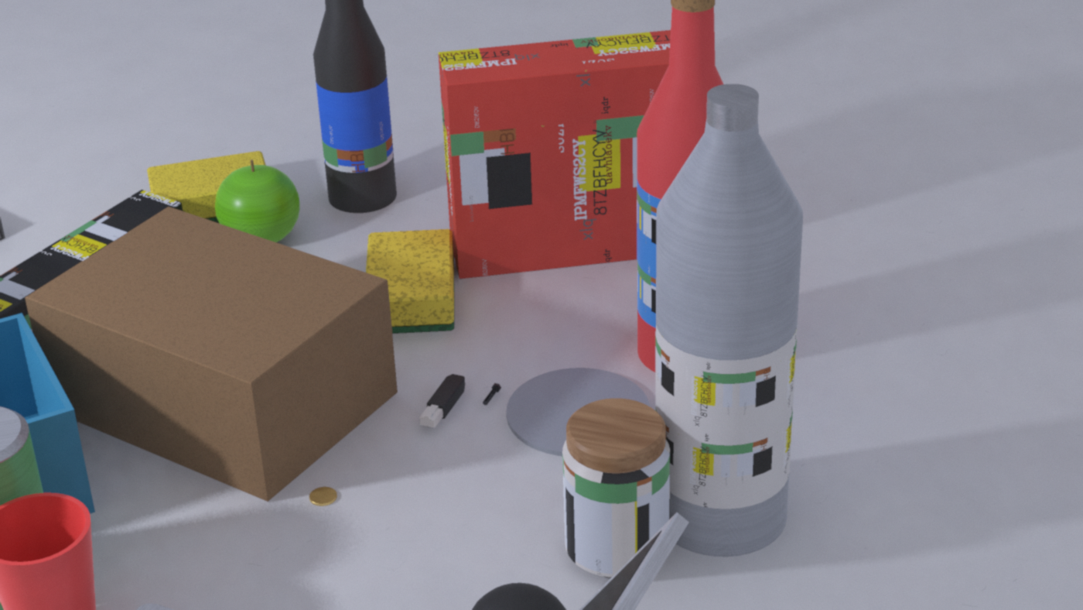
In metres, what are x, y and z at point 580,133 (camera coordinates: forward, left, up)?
(1.441, -0.031, 0.134)

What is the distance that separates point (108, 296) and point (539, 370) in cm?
32.0

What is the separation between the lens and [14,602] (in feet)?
3.610

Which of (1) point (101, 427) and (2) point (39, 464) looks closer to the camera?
(2) point (39, 464)

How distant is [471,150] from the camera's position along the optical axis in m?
1.433

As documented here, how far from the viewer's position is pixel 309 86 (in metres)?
1.803

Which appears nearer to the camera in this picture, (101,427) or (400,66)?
(101,427)

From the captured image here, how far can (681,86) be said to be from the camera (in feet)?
4.134

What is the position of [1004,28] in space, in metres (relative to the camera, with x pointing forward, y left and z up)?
(1.867, -0.469, 0.280)

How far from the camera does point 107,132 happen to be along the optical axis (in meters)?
1.732

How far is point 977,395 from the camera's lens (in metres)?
1.340

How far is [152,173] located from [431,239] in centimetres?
27.9

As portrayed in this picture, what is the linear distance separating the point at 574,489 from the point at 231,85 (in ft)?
2.632

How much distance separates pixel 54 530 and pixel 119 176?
58.3 cm

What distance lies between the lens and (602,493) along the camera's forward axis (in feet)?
3.744

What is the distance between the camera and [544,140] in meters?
1.439

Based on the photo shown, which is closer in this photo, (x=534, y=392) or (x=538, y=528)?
(x=538, y=528)
